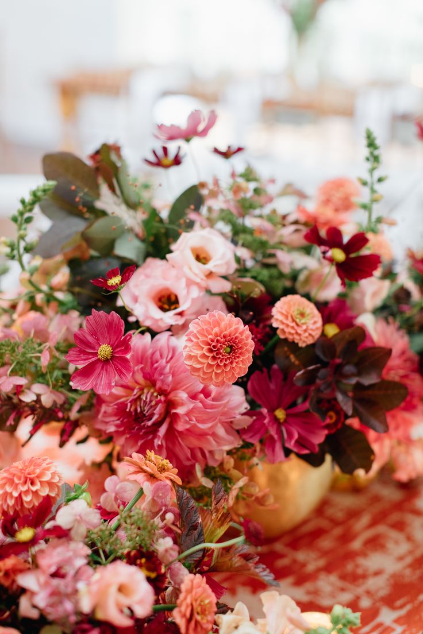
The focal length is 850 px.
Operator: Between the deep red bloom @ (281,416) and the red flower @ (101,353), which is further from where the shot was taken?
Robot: the deep red bloom
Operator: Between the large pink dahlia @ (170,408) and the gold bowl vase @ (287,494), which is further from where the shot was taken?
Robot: the gold bowl vase
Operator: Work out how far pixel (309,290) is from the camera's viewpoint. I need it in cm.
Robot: Approximately 91.9 cm.
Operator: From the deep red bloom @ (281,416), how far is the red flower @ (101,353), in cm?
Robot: Somewhere around 20.1 cm.
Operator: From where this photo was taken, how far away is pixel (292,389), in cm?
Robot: I'd estimate 81.8 cm.
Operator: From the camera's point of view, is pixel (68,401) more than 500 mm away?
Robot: yes
